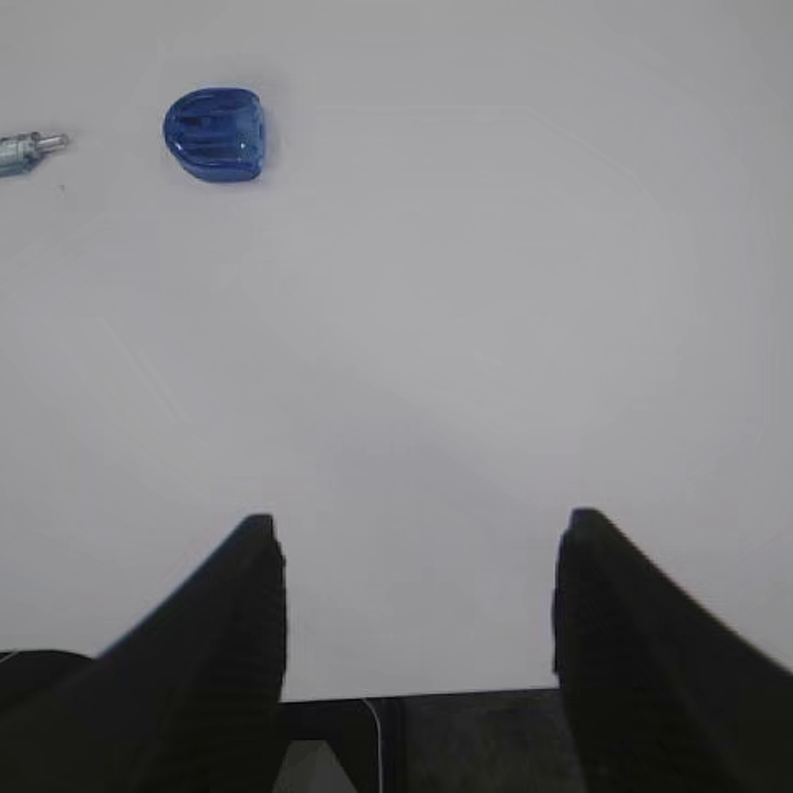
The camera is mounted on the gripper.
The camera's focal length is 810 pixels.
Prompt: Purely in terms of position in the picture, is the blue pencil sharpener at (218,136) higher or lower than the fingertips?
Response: higher

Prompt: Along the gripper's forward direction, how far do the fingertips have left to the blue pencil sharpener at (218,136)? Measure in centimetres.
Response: about 25.1 cm

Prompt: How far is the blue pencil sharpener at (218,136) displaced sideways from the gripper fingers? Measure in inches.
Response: left by 3.1 in

